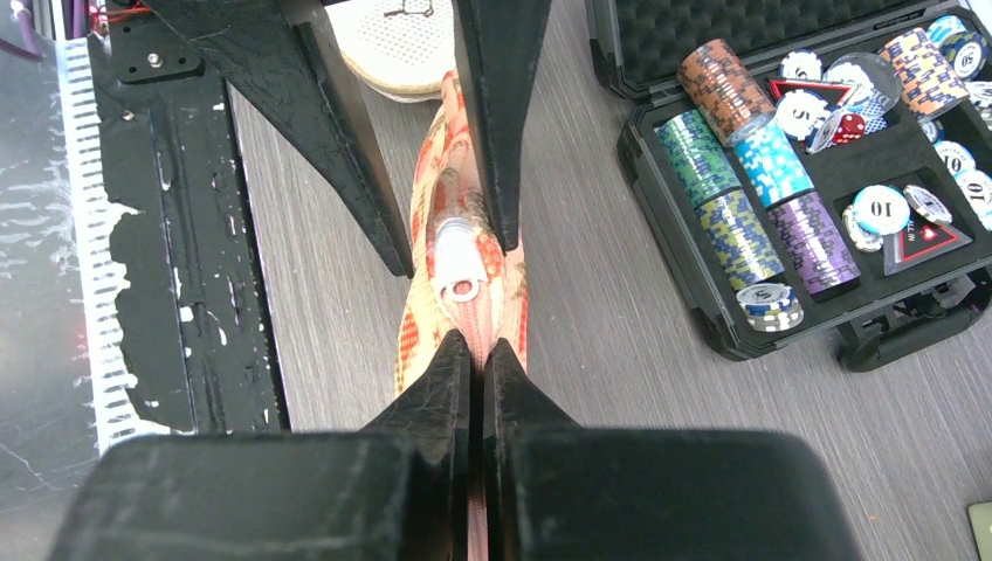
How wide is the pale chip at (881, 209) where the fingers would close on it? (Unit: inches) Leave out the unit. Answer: 1.6
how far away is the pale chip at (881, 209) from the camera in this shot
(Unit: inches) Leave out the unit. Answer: 15.0
